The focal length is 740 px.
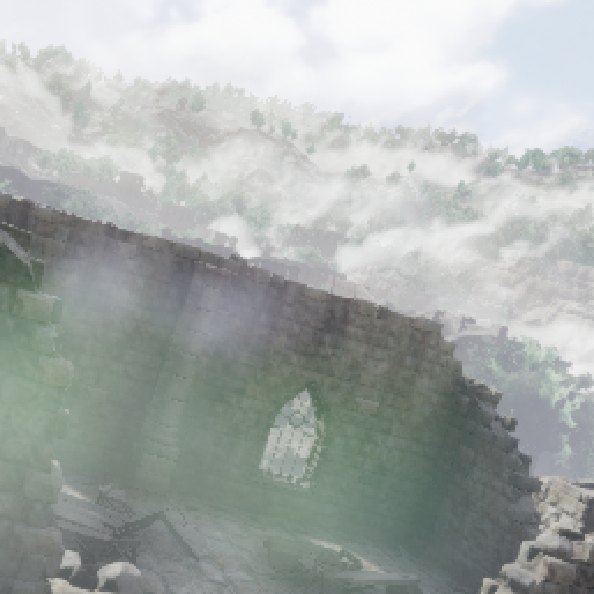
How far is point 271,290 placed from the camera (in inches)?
873

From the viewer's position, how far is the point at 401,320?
24008mm

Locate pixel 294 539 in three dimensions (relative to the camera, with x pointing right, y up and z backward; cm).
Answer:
(-29, -669, -2175)

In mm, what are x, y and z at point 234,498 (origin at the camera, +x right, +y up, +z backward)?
(-2044, -5897, -22656)

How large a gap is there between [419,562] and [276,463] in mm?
22645

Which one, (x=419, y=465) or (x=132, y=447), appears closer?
(x=132, y=447)

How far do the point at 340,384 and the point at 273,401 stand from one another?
2.18 metres

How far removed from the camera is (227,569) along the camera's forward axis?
17.9 meters

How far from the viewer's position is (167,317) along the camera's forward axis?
21061 mm

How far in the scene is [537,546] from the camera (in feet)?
49.2

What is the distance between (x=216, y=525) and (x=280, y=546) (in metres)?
2.01

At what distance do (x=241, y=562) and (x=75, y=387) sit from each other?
6.34 m

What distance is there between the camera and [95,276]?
20.0m

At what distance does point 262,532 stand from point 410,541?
19.7 feet

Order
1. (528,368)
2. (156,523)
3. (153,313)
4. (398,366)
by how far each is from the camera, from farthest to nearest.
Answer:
1. (528,368)
2. (398,366)
3. (153,313)
4. (156,523)

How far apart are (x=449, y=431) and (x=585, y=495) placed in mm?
4814

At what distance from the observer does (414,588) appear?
19.8 meters

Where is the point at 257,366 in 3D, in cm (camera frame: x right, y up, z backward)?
(-133, -201, -2239)

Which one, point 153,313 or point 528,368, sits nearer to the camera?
point 153,313

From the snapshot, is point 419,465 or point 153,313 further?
point 419,465

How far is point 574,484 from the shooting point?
29.0 m

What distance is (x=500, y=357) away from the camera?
239ft

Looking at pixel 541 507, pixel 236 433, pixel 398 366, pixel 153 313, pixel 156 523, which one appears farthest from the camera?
pixel 541 507
